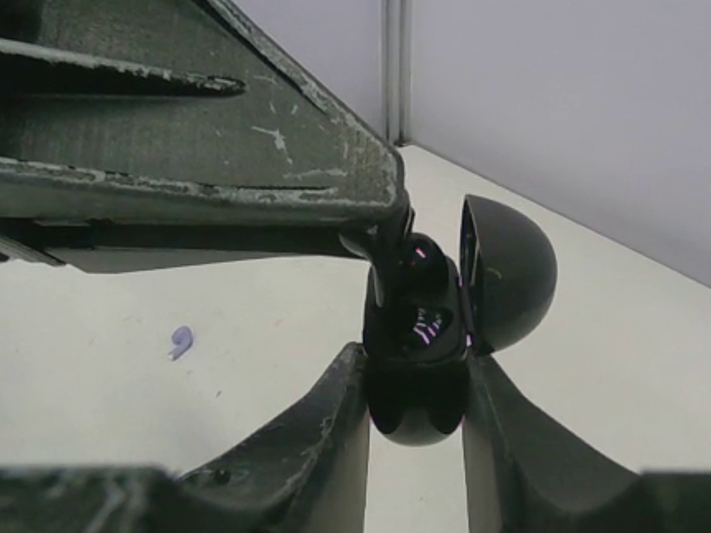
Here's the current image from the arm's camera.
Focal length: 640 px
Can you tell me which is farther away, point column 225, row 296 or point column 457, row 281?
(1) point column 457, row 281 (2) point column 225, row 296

(2) point column 225, row 296

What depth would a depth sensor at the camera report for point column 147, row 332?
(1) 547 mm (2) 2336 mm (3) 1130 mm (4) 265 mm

(1) 547 mm

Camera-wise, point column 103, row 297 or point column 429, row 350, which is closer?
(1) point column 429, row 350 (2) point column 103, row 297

(1) point column 429, row 350

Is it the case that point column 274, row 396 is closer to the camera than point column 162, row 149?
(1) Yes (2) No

(2) No

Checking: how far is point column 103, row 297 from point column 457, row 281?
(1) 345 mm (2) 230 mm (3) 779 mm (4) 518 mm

(4) 518 mm

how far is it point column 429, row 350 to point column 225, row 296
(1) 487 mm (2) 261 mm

(1) 487 mm

